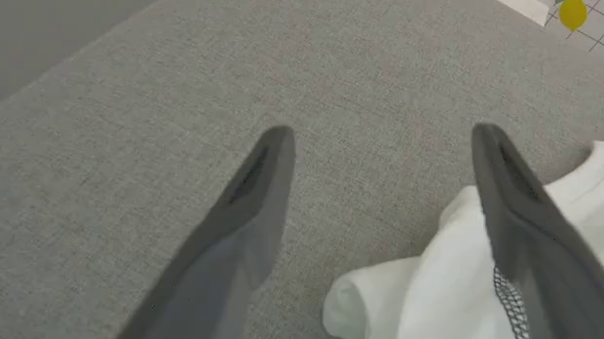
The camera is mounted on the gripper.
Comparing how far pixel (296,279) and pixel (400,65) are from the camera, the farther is pixel (400,65).
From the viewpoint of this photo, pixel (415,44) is 321 mm away.
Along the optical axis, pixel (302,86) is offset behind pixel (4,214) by 68 mm.
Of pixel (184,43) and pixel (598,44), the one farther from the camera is pixel (598,44).
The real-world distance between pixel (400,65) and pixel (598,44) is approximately 725 mm.
